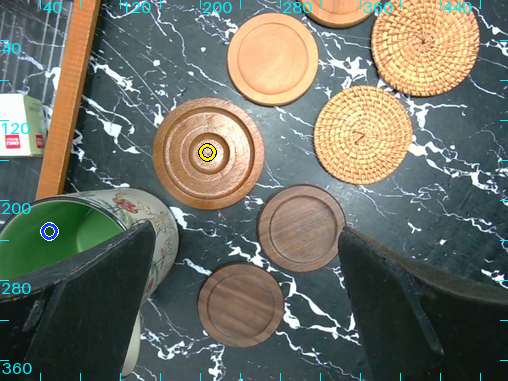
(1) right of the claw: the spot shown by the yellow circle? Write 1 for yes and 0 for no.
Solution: 0
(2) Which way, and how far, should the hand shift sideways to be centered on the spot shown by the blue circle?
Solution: left 6.1 inches
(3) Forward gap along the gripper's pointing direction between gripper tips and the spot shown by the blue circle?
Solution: approx. 2.0 inches
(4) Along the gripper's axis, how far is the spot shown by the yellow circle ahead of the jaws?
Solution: approx. 5.8 inches
